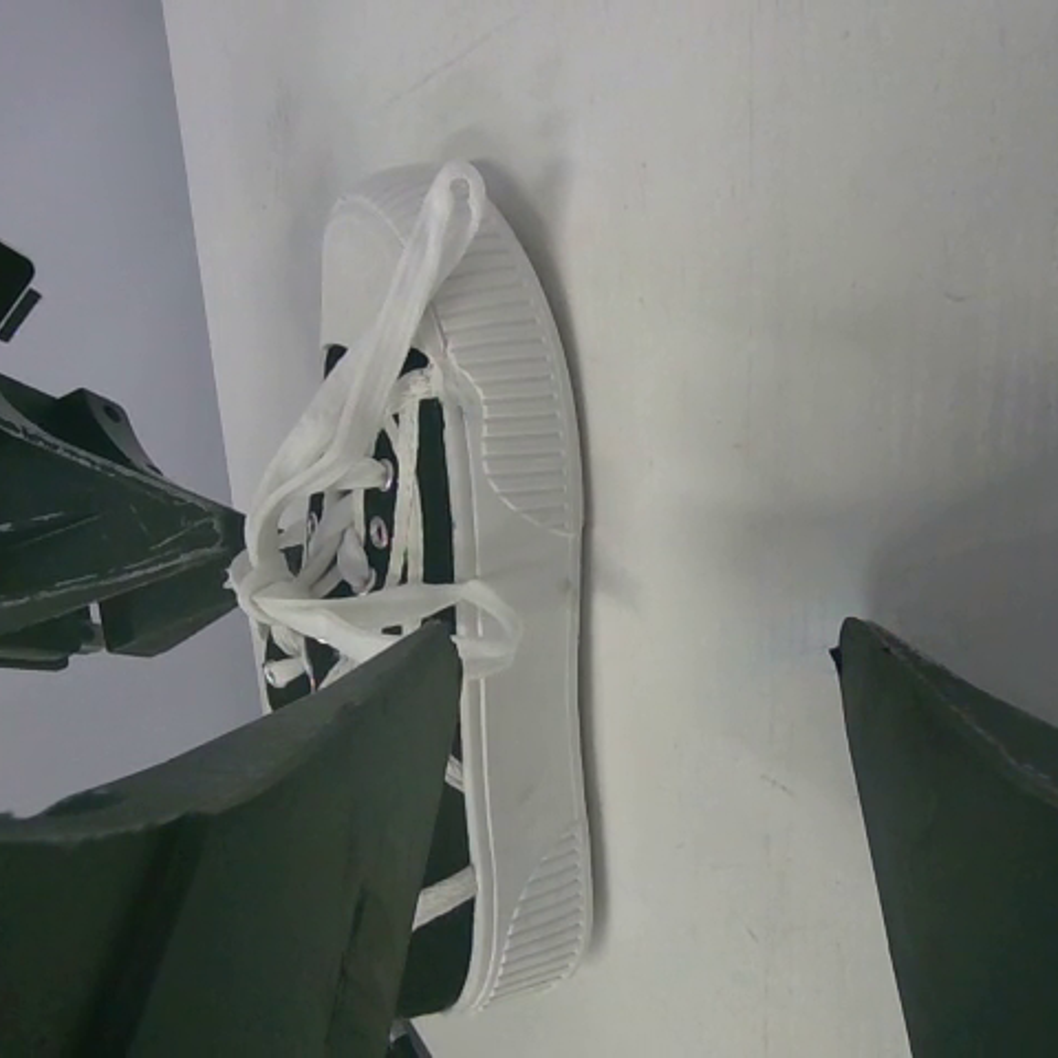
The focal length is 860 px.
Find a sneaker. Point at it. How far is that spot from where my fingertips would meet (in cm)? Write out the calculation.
Where the fingertips would meet: at (649, 642), depth ≈ 14.9 cm
Sneaker: at (422, 490), depth ≈ 21.0 cm
Ahead = object depth − fingertip depth = 21.0 − 14.9 = 6.1 cm
Right of the fingertips ≈ -5.6 cm
Down from the fingertips ≈ -3.0 cm
Total distance = √(ahead² + right² + down²) = √(6.1² + (-5.6)² + (-3.0)²) = 8.8 cm
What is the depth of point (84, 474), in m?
0.240
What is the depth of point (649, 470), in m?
0.201
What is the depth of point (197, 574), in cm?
27.6
